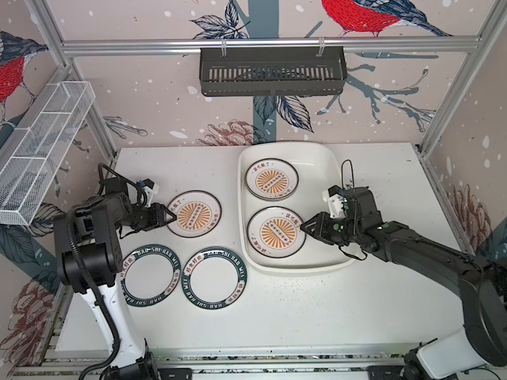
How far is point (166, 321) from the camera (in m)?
0.859
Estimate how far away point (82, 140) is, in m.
1.109
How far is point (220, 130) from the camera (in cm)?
121.8
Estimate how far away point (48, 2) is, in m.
0.866
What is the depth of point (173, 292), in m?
0.881
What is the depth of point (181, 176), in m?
1.151
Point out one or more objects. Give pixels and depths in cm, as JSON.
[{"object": "aluminium frame top bar", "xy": [70, 46], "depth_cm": 94.4}, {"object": "black hanging wire basket", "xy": [223, 72], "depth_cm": 95.6}]
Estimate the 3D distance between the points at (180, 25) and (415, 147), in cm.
93.6
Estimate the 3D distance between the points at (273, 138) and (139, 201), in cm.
55.7
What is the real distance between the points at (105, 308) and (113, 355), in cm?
11.1
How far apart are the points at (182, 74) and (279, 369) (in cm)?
86.2
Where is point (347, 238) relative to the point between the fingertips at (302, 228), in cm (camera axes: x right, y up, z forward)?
8.3, -0.5, -12.9
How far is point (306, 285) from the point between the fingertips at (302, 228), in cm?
15.9
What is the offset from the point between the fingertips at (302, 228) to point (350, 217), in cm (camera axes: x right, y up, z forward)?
8.3, 4.8, -15.6
